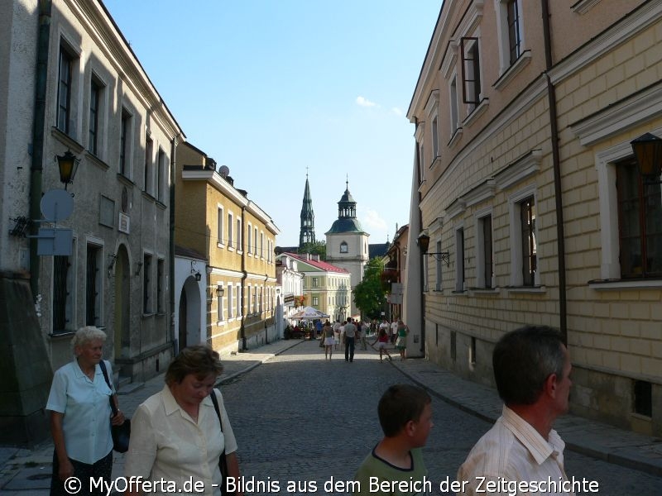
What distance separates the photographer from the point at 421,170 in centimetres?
2562

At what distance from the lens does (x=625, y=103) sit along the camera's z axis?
8344 mm

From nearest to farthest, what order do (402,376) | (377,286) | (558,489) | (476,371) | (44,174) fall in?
(558,489) → (44,174) → (476,371) → (402,376) → (377,286)

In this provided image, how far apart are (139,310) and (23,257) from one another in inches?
269

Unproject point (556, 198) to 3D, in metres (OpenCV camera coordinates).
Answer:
(3.72, -0.81, 10.39)

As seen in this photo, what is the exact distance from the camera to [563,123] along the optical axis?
1024 cm

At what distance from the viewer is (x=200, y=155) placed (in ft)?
82.0

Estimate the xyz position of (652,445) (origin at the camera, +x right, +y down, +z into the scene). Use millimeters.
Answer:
(3838, 2356, 7523)

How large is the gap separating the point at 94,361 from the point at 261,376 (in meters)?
14.3

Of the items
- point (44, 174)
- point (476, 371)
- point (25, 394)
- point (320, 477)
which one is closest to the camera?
point (320, 477)

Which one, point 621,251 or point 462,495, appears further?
point 621,251

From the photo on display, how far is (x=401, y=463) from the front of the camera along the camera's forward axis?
9.67 ft

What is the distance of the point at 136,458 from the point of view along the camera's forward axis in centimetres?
312

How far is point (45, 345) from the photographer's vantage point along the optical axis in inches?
368

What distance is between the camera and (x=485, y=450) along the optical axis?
82.9 inches

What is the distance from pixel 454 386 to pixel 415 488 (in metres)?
12.3

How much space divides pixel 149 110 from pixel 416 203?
12.8 m

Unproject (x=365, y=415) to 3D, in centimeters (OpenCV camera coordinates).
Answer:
(60, 294, 1107)

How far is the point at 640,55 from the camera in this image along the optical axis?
27.0 ft

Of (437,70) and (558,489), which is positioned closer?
(558,489)

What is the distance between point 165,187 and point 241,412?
9641 mm

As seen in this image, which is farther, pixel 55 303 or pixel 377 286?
pixel 377 286

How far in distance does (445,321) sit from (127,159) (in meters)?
10.5
